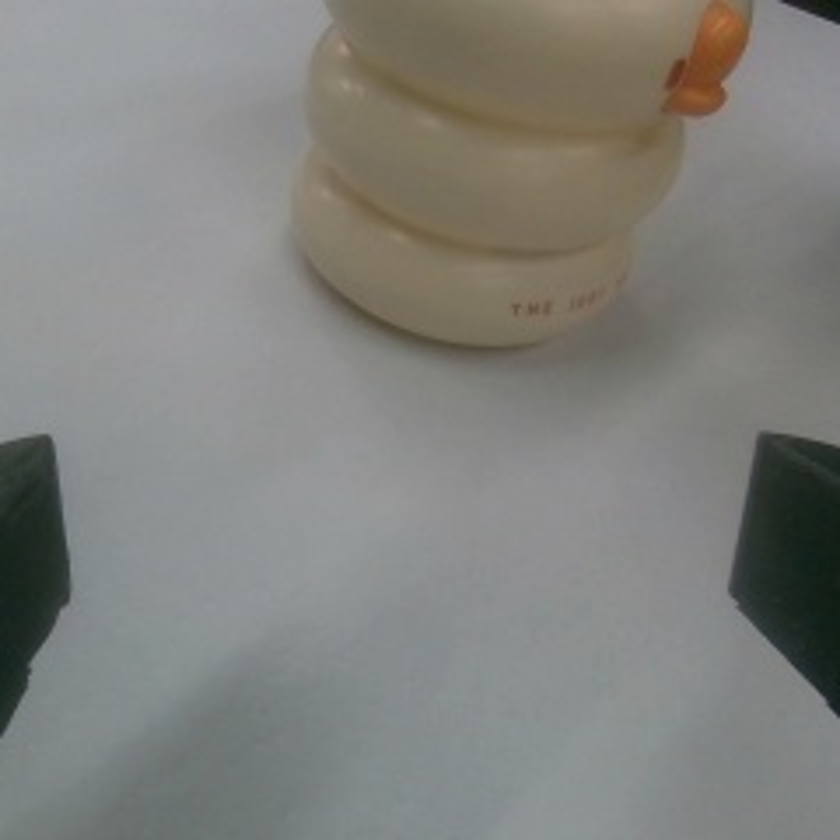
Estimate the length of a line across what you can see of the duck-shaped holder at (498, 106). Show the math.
Physical size ≈ 9.7 cm
Opposite edges: (299, 173), (673, 173)
Size in the image = 673 - 299 = 374 px
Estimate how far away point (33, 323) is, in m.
0.197
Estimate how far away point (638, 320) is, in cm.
23.7
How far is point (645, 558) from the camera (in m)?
0.174
